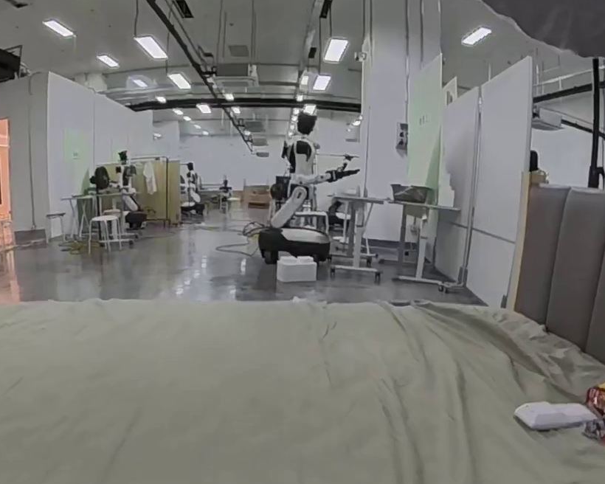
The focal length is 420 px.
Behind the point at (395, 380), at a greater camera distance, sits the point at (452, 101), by 10.8 feet.
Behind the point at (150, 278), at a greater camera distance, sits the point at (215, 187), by 11.6 feet.
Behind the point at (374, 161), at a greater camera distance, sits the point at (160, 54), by 3.7 feet.
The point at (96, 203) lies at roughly 19.4 feet from the camera.
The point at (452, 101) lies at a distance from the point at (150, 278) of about 10.9 feet.
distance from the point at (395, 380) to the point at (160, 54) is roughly 25.8 feet
